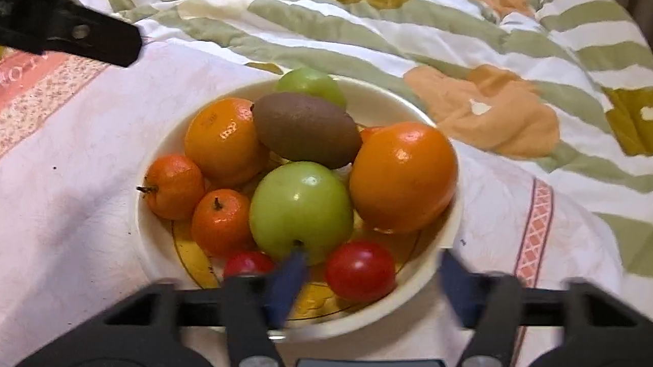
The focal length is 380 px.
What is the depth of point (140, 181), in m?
0.206
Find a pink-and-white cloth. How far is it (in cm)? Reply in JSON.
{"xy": [49, 180], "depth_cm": 24.1}
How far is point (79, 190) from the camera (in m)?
0.238
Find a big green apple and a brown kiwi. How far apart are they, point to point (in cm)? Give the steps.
Big green apple: pixel (301, 213), depth ≈ 18.1 cm
Brown kiwi: pixel (306, 130), depth ≈ 20.7 cm
Gap in the image plane ≈ 4.2 cm
Depth gap = 20.7 - 18.1 = 2.6 cm
Total distance = √(gap in the image plane² + depth gap²) = √(4.2² + 2.6²) = 4.9 cm
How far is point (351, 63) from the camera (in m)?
0.659
